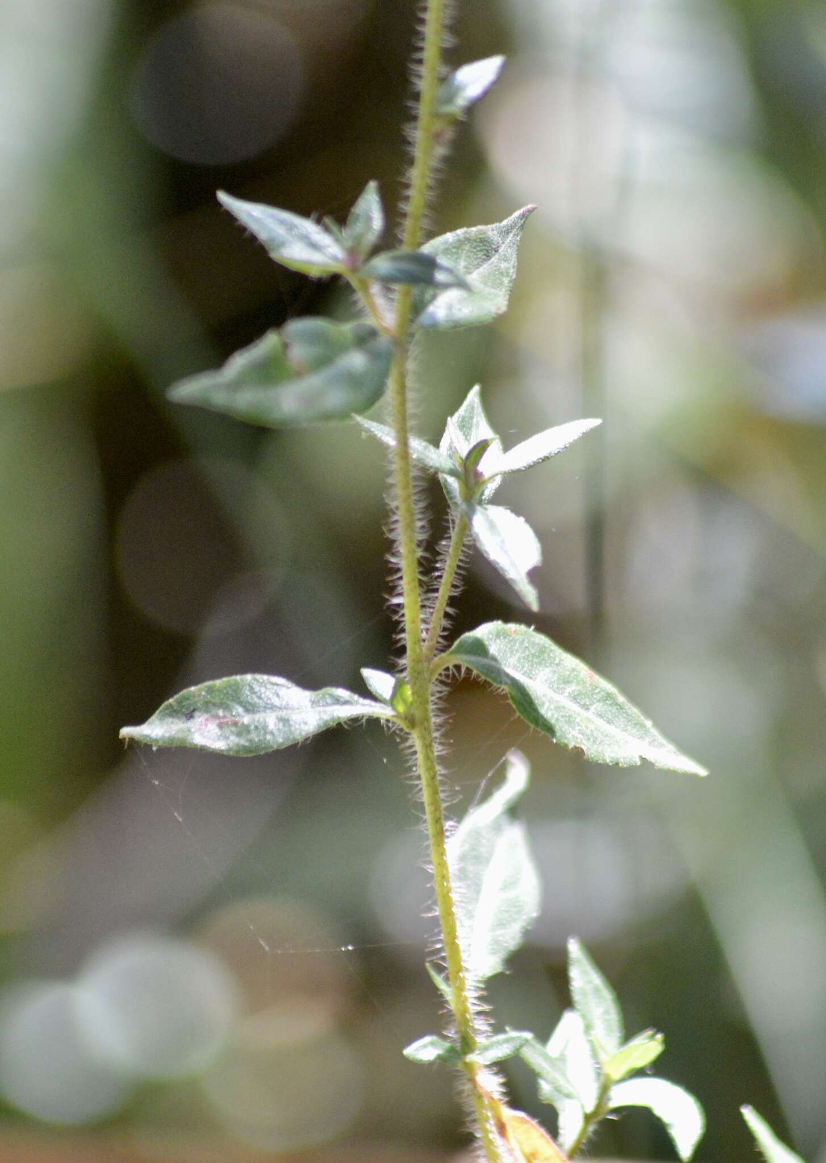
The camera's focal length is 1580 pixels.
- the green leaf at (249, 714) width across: 9 mm
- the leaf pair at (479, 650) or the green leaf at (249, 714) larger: The leaf pair
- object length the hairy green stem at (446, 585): 18 mm
